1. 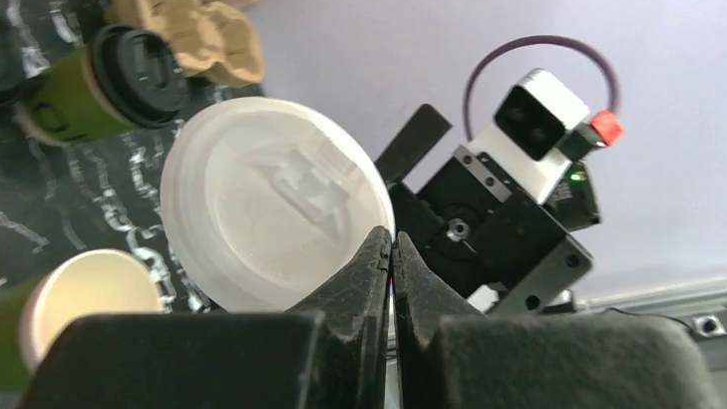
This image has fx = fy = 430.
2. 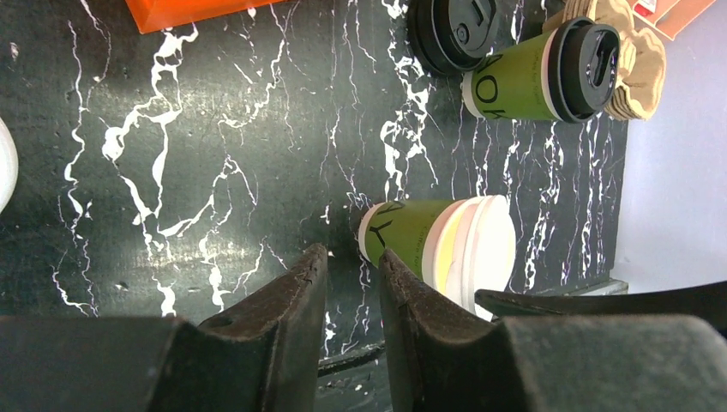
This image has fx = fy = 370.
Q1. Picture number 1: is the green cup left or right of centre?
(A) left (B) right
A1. (A) left

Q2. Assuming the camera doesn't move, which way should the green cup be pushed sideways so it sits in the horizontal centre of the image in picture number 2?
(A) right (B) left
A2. (B) left

